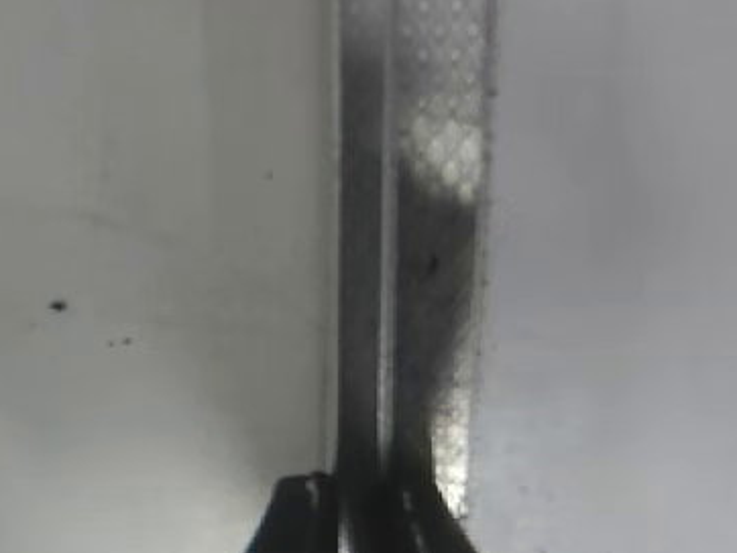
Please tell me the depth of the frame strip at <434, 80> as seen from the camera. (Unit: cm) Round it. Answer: approximately 11 cm
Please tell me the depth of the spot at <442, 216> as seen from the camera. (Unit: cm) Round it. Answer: approximately 11 cm
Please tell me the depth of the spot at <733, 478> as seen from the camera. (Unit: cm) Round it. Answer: approximately 13 cm
